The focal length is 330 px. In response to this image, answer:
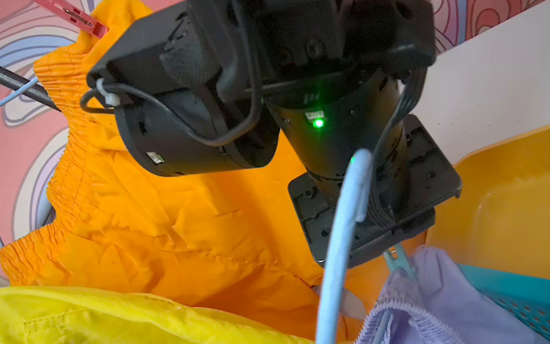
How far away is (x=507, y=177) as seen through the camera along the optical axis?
37.4 centimetres

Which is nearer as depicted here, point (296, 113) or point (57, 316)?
point (296, 113)

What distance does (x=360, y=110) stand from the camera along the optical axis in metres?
0.125

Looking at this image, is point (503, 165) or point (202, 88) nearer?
point (202, 88)

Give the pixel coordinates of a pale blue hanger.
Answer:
(337, 249)

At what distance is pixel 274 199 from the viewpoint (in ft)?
1.306

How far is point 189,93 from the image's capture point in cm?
14.9

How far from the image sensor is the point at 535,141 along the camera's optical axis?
320mm

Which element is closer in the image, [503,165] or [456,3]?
[503,165]

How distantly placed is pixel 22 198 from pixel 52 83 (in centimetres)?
39.8

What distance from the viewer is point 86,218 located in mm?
376

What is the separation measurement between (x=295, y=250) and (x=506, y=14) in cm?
57.0

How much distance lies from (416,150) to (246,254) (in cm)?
25.2

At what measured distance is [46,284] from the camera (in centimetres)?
38.9

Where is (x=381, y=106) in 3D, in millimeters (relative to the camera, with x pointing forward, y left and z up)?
(127, -42, 23)

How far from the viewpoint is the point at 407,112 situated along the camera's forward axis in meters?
0.133

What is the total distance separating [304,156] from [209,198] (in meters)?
0.214

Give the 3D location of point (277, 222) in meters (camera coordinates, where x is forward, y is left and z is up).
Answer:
(0.415, -0.005, -0.060)
